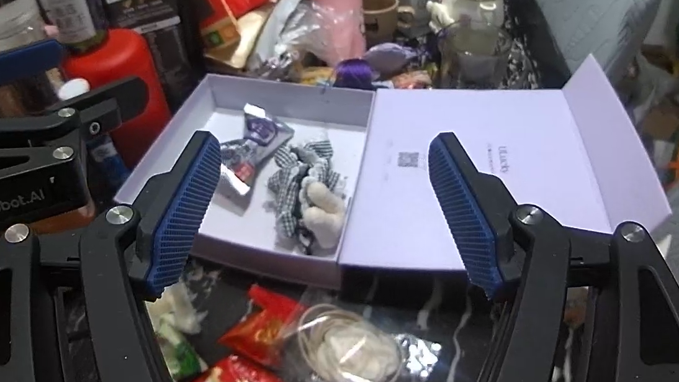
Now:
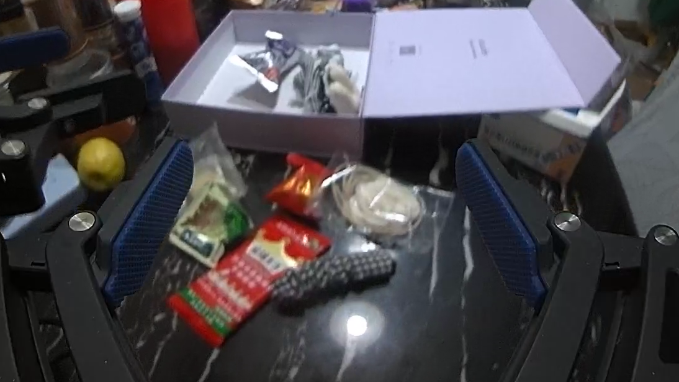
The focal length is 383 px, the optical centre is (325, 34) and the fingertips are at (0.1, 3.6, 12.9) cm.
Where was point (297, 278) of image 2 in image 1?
out of view
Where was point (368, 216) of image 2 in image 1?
[336, 373]
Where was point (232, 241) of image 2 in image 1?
[184, 378]
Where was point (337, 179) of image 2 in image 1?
[304, 328]
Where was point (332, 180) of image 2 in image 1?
[297, 329]
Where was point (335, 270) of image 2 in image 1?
out of view
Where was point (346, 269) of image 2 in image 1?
out of view
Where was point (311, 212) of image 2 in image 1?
[270, 362]
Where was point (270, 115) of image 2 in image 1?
[234, 243]
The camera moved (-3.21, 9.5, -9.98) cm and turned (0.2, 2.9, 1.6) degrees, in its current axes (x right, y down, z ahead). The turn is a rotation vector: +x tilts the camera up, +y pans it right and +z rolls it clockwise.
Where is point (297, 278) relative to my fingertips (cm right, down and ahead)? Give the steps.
Match in image 1: out of view, so can't triangulate
Depth by eye ≈ 23.8 cm
Right of the camera ≈ -2.0 cm
Down from the camera ≈ 17.8 cm
Offset = (right, down, depth) − fingertips = (-2.0, 17.8, 23.8) − (0.1, 3.6, 12.9) = (-2.1, 14.2, 10.9) cm
Would closing now pinch that exact spot? no
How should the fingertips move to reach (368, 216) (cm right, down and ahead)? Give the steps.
Match in image 1: (336, 373)
Lens distortion: too large to triangulate
Depth by eye ≈ 30.2 cm
Right of the camera ≈ 3.8 cm
Down from the camera ≈ 15.7 cm
Offset = (right, down, depth) − fingertips = (3.8, 15.7, 30.2) − (0.1, 3.6, 12.9) = (3.7, 12.1, 17.3) cm
Would closing now pinch that exact spot? no
